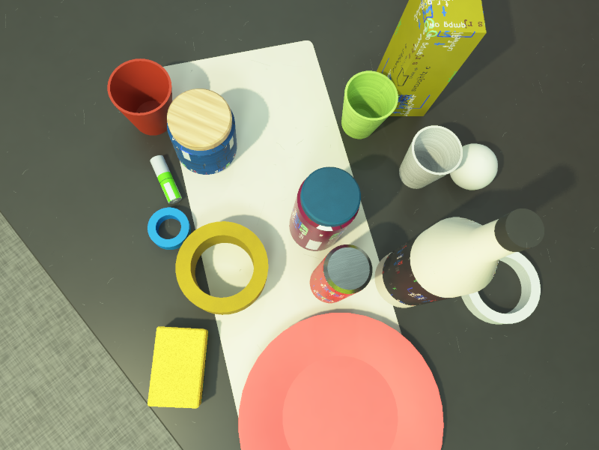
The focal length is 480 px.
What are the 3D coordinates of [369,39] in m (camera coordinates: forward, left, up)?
(0.729, -0.106, 0.282)

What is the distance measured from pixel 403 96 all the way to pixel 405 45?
77mm

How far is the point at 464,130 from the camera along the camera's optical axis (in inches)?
27.85

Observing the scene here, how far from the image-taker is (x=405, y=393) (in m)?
0.60

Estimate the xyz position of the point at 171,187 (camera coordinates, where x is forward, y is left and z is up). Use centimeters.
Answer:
(62.7, 16.7, 4.9)

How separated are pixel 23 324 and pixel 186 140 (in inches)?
35.26

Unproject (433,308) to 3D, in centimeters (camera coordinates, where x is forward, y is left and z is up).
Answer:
(64.0, -17.9, -11.2)

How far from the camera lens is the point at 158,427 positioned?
1155 mm

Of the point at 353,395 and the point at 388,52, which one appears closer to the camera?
the point at 353,395

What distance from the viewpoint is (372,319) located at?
0.61 meters

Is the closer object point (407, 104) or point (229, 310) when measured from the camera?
point (229, 310)

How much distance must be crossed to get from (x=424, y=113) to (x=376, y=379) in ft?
1.24

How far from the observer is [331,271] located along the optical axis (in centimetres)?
50.2

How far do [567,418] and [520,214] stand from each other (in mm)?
416

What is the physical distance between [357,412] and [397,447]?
6.4cm

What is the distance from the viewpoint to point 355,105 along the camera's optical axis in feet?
2.25

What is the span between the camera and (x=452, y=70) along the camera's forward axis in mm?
585

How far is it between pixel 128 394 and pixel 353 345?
0.78 metres

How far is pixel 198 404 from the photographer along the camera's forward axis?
0.55 m

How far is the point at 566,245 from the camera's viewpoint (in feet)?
2.23

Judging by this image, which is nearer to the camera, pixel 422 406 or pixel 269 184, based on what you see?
pixel 422 406
